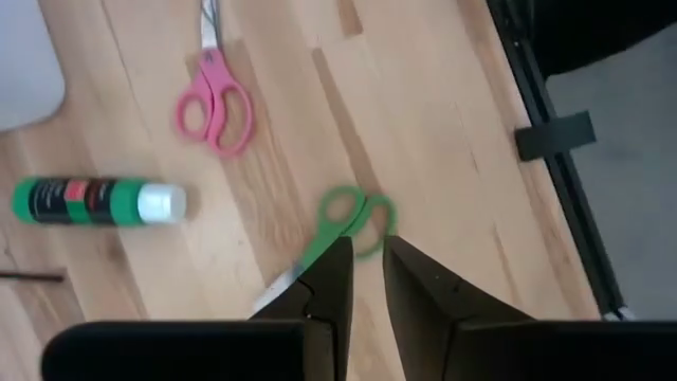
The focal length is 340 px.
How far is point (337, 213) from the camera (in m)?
0.255
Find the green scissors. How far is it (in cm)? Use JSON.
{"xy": [332, 229], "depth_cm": 24.9}
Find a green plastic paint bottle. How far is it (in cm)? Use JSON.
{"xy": [53, 200], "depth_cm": 21.4}
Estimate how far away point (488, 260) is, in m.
0.260
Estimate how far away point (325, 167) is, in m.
0.256
